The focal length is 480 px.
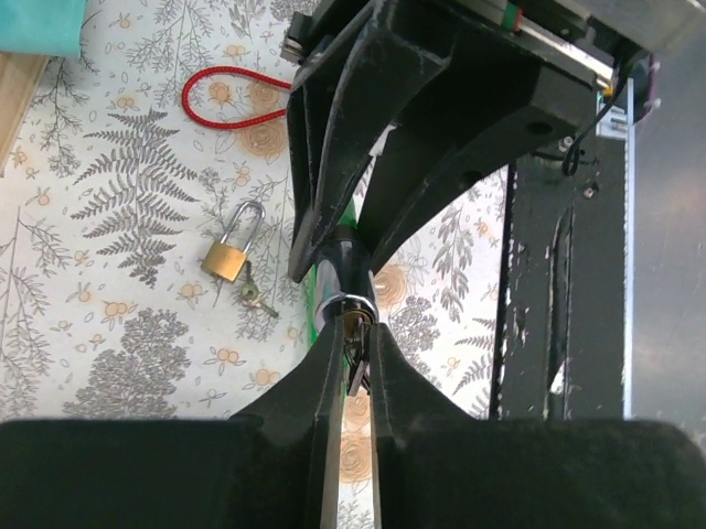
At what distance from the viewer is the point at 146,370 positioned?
1.241ft

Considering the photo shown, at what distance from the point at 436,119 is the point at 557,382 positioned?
0.332m

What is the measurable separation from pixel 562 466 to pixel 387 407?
51 mm

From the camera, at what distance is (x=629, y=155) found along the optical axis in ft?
1.561

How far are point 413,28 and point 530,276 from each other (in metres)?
0.363

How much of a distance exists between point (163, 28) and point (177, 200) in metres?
0.166

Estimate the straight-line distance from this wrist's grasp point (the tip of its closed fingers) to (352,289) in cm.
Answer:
1.3

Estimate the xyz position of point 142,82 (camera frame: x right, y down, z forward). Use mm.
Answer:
(-187, -162, 426)

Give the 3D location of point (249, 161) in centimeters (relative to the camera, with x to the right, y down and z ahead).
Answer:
(-9.1, -9.1, 42.4)

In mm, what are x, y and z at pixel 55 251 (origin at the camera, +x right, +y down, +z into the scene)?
(-240, -10, 387)

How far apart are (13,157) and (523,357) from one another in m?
0.468

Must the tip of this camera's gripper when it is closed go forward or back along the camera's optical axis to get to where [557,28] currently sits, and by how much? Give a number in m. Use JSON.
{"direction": "back", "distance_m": 0.020}

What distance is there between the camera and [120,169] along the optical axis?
0.408 metres

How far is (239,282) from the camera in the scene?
1.319 ft

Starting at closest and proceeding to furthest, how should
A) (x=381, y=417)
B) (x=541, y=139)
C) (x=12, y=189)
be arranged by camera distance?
(x=381, y=417)
(x=541, y=139)
(x=12, y=189)

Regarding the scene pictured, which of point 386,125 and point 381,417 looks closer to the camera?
point 381,417

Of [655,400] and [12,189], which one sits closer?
[12,189]

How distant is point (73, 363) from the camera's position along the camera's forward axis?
0.372 metres

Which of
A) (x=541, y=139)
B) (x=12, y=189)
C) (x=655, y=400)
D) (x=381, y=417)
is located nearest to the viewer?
(x=381, y=417)

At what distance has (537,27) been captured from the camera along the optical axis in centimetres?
12.9

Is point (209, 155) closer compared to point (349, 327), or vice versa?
point (349, 327)

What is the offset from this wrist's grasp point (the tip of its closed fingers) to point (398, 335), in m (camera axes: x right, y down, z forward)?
(0.038, 0.041, 0.262)

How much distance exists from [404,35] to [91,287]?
1.179 ft

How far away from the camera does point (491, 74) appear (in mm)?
140

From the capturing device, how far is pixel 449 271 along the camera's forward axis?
0.429m

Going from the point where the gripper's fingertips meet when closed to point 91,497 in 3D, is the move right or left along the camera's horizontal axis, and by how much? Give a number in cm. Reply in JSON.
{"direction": "left", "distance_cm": 1.9}

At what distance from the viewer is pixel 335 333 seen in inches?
5.06
